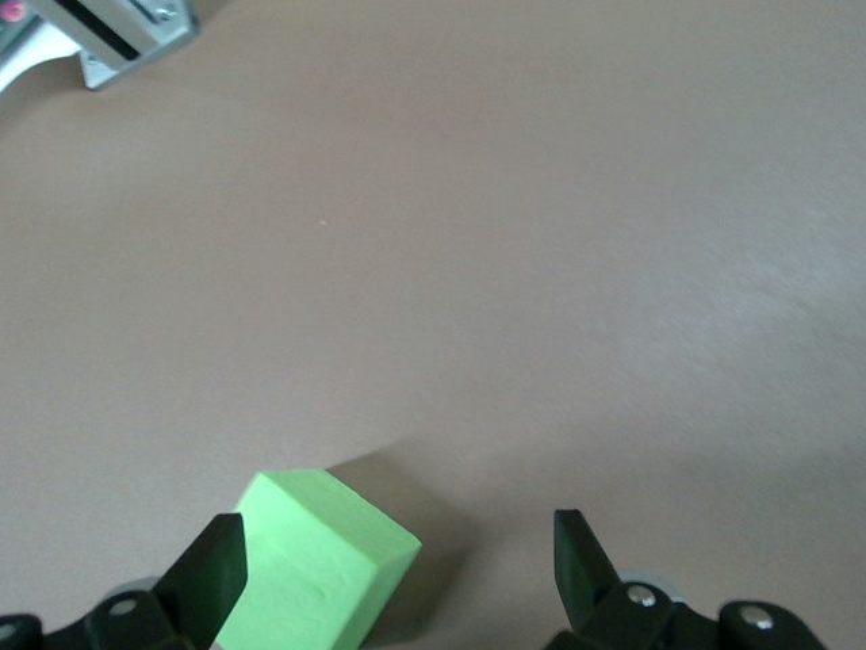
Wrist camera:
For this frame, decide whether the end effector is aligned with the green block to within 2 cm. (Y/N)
N
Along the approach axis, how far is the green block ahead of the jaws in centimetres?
In the pointing direction, the distance still to close between the jaws and the green block is 2.3 cm.
